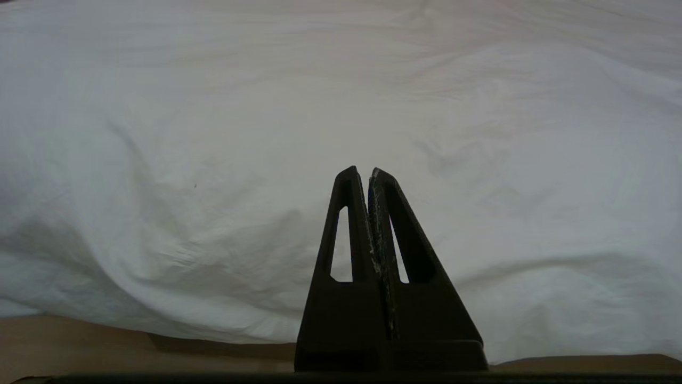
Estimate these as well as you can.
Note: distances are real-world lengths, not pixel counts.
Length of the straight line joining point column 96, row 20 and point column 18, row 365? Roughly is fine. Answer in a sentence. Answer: I get 76 cm.
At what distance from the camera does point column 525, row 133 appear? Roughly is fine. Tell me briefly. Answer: About 37 cm from the camera.
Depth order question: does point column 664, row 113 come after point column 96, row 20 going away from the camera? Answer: No.
